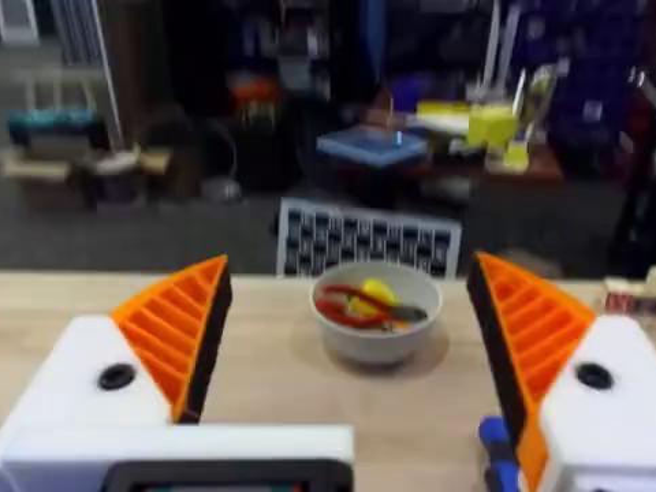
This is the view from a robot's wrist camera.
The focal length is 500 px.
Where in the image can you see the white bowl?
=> <371, 313>
